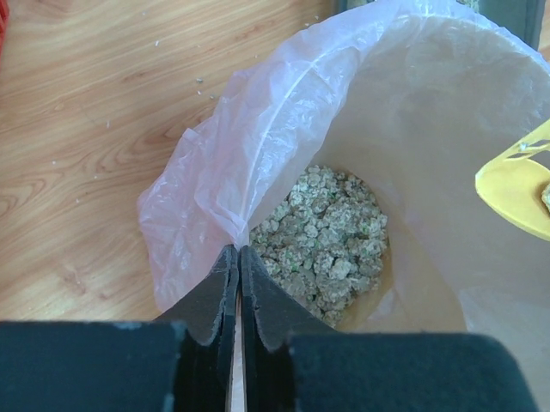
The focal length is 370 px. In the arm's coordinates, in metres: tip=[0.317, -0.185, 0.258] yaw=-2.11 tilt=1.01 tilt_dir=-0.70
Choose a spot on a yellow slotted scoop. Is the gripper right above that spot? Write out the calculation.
Yellow slotted scoop: at (513, 178)
Going straight down, the gripper lands at: (182, 249)
Error right in the image ~ 0.125 m
Error up in the image ~ 0.034 m
Image right, in the arm's axes = (cos(yaw), sin(yaw)) = (cos(-2.11), sin(-2.11)) = (-0.513, -0.858)
Image up, in the arm's axes = (-sin(yaw), cos(yaw)) = (0.858, -0.513)
Move = error right * image right + error up * image up = 0.125 * (-0.513, -0.858) + 0.034 * (0.858, -0.513) = (-0.035, -0.125) m
New position = tip + move = (0.317, -0.185) + (-0.035, -0.125) = (0.282, -0.310) m
Distance to move = sqrt((-0.035)**2 + (-0.125)**2) = 0.130 m
Lined up (within 0.02 m)? 0.130 >= 0.02, so no
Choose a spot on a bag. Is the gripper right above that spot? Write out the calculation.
Bag: at (404, 89)
Going straight down, the gripper lands at: (182, 249)
Error right in the image ~ 0.129 m
Error up in the image ~ 0.110 m
Image right, in the arm's axes = (cos(yaw), sin(yaw)) = (cos(-2.11), sin(-2.11)) = (-0.513, -0.858)
Image up, in the arm's axes = (-sin(yaw), cos(yaw)) = (0.858, -0.513)
Move = error right * image right + error up * image up = 0.129 * (-0.513, -0.858) + 0.110 * (0.858, -0.513) = (0.028, -0.167) m
New position = tip + move = (0.317, -0.185) + (0.028, -0.167) = (0.345, -0.352) m
Distance to move = sqrt(0.028**2 + (-0.167)**2) = 0.169 m
Lined up (within 0.02 m)? 0.169 >= 0.02, so no
